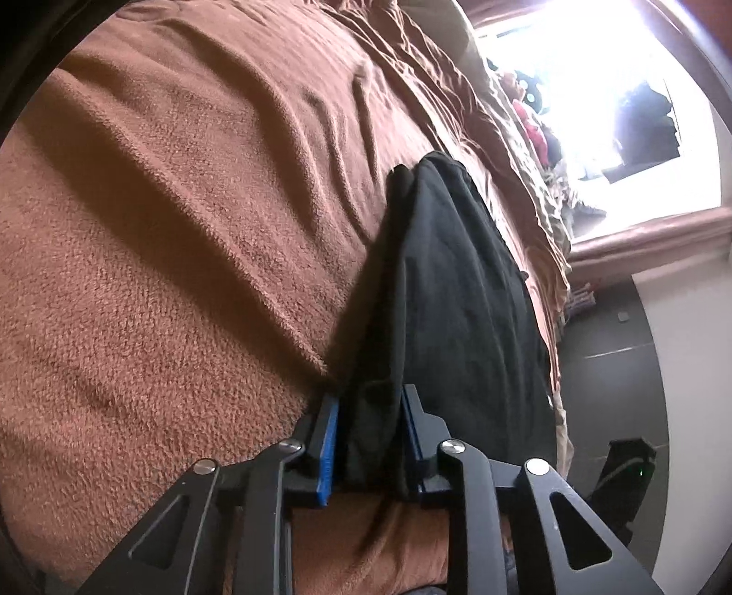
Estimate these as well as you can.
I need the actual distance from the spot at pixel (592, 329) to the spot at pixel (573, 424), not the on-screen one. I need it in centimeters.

I get 71.0cm.

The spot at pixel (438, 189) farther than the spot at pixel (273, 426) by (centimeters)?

That's about 12.8cm.

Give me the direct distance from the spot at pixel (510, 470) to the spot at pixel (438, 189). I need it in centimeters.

Around 20.9cm.

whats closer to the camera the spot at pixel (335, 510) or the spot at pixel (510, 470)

The spot at pixel (510, 470), I think.

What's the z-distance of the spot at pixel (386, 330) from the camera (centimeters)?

12.9cm from the camera.

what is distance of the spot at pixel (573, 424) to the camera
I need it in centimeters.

Depth: 128.0cm.

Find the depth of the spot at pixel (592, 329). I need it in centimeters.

Estimated at 155.2cm.

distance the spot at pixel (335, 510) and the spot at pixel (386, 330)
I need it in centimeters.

Estimated: 8.6cm.

